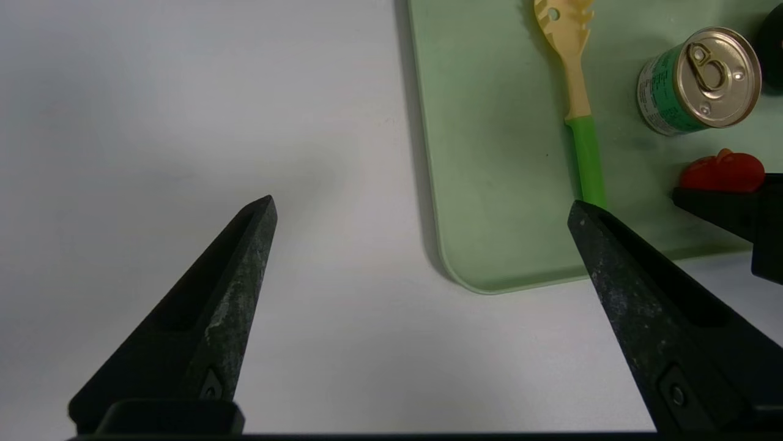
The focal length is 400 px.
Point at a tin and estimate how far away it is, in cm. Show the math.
Location: (700, 81)
Endpoints: (691, 36), (705, 128)
Apparent size = √((705 - 691)² + (128 - 36)²) = 93 px
True size ≈ 5.9 cm
Depth = focal length · true size / apparent size = 400 · 5.9 / 93 = 25.4 cm
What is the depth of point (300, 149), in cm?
24.2
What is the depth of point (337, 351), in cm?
24.3
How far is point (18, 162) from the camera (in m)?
0.215
